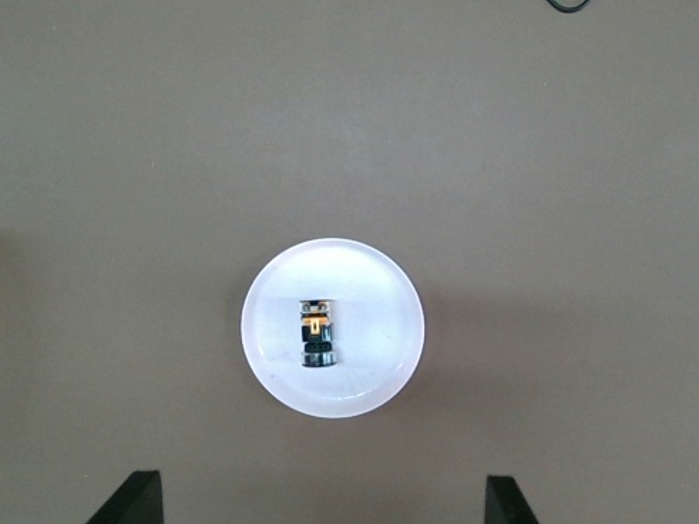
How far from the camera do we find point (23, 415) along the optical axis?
60.2 centimetres

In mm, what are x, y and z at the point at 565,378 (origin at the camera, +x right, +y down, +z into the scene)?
(225, 121, 561)

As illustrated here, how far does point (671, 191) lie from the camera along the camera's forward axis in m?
0.54

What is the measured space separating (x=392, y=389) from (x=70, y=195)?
38.7 centimetres

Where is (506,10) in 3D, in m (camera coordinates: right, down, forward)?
(0.151, -0.242, 0.536)

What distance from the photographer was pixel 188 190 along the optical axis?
22.43 inches

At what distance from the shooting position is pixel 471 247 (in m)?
0.56

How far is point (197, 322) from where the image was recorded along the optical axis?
58.1 centimetres

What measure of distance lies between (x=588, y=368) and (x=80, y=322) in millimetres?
537

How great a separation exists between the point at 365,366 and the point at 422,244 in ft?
0.46

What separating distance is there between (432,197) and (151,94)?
299mm

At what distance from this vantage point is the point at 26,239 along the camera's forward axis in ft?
1.92

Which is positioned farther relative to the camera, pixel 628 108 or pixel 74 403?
pixel 74 403

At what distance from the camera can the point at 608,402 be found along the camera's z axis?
0.56 m

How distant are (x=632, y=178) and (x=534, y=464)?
31.2 centimetres

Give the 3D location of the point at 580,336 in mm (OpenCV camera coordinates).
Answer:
(238, 77, 556)

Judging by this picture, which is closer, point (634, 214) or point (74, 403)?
point (634, 214)

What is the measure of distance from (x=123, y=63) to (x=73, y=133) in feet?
0.29

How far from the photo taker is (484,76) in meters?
0.54

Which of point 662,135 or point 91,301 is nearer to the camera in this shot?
point 662,135

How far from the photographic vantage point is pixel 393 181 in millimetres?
556
